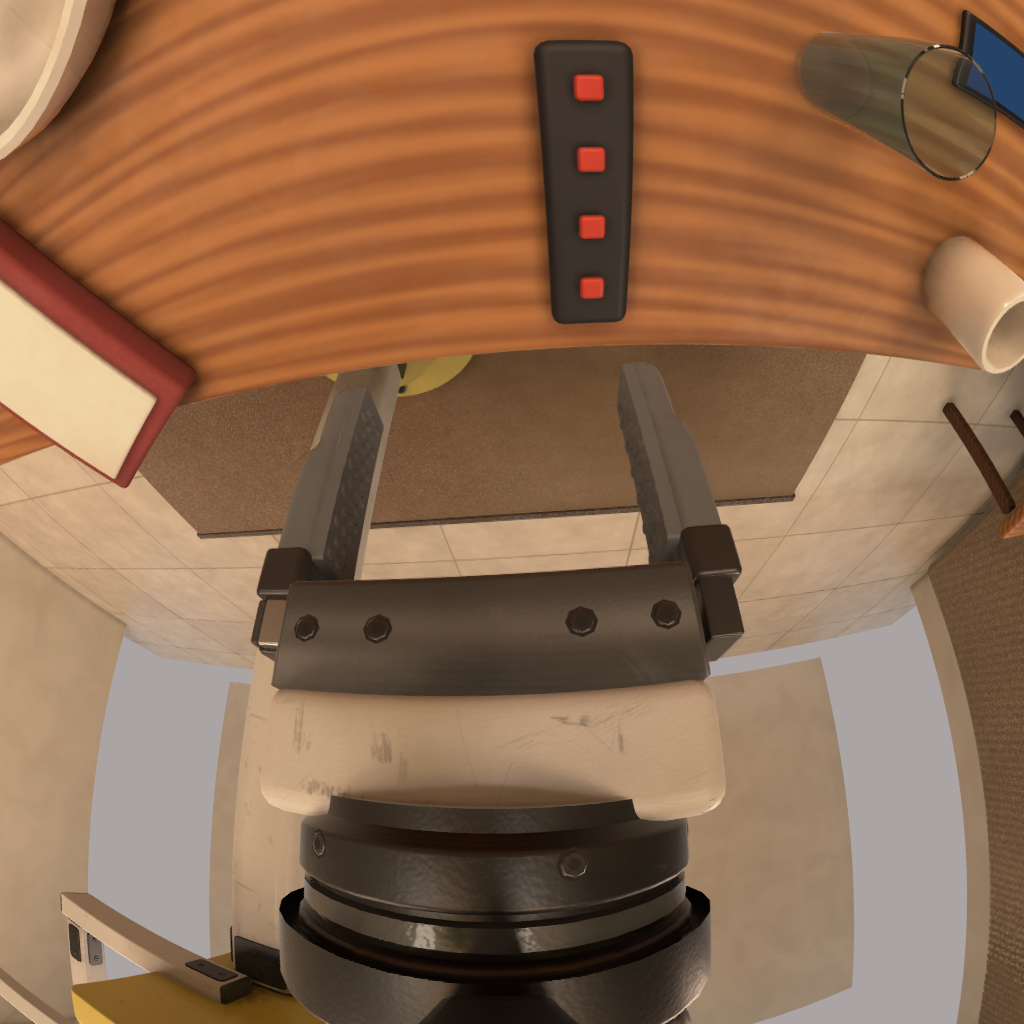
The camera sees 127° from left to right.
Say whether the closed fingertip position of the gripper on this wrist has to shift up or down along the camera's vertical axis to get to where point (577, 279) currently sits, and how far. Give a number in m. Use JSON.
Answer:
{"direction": "up", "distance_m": 0.122}

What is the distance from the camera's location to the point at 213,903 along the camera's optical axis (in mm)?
2293

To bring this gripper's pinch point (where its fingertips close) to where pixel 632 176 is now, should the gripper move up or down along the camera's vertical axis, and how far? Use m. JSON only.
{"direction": "up", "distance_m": 0.168}

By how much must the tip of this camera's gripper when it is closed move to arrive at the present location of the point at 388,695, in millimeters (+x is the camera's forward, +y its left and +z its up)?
(-63, 13, -60)

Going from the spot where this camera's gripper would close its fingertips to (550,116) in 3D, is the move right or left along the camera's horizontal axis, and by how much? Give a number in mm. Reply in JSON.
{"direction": "right", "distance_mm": 26}

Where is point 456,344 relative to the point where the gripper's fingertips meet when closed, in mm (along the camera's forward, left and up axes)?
(216, 38, 97)

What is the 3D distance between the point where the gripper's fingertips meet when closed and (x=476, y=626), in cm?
7.7

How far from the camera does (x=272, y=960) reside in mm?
224

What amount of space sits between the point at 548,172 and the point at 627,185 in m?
0.048

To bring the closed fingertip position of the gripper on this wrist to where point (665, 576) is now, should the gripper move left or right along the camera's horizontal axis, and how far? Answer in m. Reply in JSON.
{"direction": "right", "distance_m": 0.029}

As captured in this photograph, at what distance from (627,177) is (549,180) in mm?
47

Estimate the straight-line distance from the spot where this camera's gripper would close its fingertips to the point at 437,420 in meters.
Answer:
0.912

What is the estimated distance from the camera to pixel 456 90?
0.605ft

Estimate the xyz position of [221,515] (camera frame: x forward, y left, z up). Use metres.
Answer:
(1.295, 0.940, -0.011)

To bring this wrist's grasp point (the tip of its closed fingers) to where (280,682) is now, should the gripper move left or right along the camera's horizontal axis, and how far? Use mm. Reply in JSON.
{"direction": "left", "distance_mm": 32}

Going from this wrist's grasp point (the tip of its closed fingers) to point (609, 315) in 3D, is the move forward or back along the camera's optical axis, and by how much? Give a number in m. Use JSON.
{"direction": "forward", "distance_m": 0.177}

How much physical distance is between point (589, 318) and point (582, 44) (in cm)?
18.9

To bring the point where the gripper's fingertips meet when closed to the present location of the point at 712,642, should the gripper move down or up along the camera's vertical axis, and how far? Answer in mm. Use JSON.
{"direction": "down", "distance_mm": 56}

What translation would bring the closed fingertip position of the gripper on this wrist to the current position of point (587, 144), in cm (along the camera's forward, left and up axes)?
(7.6, -4.8, 17.5)

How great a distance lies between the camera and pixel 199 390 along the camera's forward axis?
0.357 m
